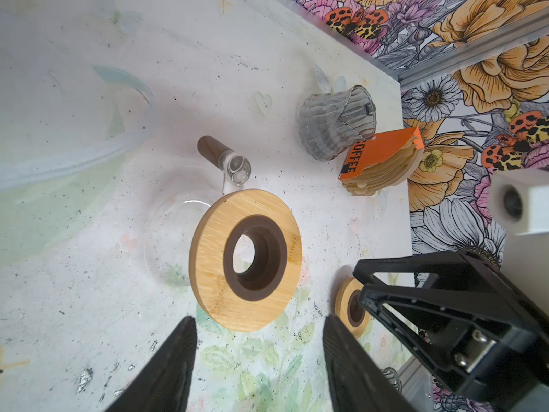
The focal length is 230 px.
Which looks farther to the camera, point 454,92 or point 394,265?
point 454,92

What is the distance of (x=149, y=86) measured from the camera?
243 millimetres

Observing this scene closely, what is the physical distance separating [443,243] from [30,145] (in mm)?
862

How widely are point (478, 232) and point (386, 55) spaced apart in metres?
0.493

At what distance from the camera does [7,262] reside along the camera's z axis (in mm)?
171

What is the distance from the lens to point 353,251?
1.604 ft

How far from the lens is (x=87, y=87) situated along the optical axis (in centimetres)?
20.7

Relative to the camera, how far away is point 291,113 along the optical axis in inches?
15.19

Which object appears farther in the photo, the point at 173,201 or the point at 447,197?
the point at 447,197

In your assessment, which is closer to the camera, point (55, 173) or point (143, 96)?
point (55, 173)

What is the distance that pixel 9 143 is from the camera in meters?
0.173

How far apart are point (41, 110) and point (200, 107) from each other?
0.150m

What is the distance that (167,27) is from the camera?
258 millimetres

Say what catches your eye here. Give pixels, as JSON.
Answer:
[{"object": "glass carafe", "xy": [175, 242]}]

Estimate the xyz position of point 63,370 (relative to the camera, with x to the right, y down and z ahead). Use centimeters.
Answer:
(-18.1, 13.2, 19.2)

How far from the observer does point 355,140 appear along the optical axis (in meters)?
0.359

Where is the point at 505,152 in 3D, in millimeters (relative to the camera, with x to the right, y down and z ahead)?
(555, -120, 588)

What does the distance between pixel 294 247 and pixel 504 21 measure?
2.402ft
